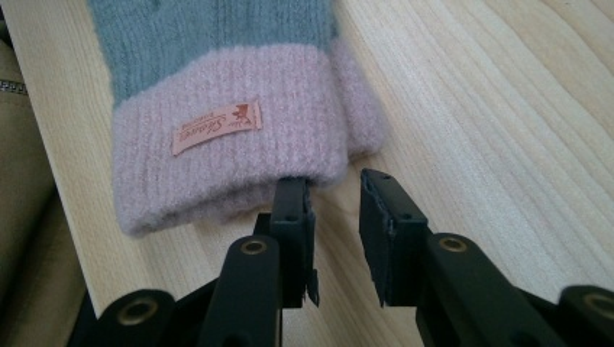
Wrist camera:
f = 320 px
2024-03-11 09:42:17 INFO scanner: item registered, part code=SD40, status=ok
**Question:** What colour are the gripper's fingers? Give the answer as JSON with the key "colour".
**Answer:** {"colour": "black"}

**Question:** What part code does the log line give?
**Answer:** The part code in the log line is SD40.

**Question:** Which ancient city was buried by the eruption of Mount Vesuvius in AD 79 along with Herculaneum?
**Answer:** Pompeii

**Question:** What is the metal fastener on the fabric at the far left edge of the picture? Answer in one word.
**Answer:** Zip

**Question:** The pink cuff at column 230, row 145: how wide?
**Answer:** Maybe 3.5 in.

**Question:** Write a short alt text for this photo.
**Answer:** A black gripper reaches toward a folded pink and teal knitted item on a pale wooden surface.

